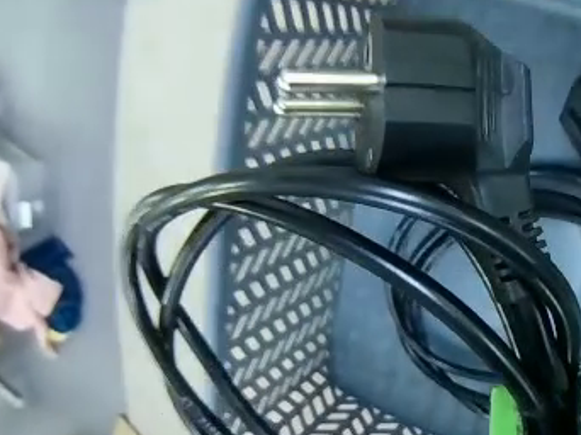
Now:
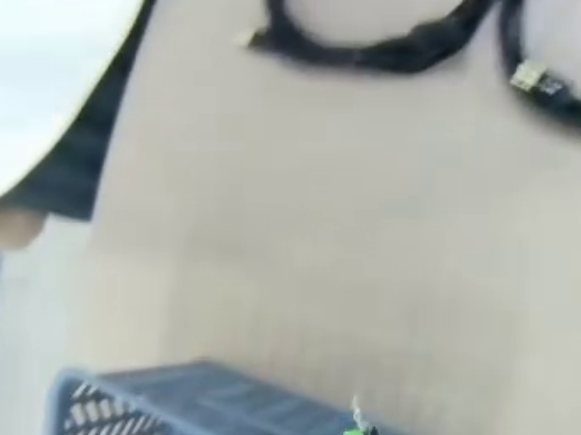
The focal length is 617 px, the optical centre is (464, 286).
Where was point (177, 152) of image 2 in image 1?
out of view
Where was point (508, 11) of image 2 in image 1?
out of view
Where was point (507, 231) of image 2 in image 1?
out of view
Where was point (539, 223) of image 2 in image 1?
out of view
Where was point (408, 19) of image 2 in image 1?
out of view
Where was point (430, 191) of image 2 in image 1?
out of view
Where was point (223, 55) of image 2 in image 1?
out of view
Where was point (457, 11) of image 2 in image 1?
out of view
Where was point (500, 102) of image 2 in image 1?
out of view
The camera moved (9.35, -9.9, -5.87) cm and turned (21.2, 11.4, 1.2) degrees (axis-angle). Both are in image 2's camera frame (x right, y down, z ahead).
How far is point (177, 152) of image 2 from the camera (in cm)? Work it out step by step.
Match in image 1: out of view, so can't triangulate
Depth by eye ≈ 39.7 cm
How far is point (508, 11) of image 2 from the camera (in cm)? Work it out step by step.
Match in image 1: out of view, so can't triangulate
Depth by eye ≈ 34.9 cm
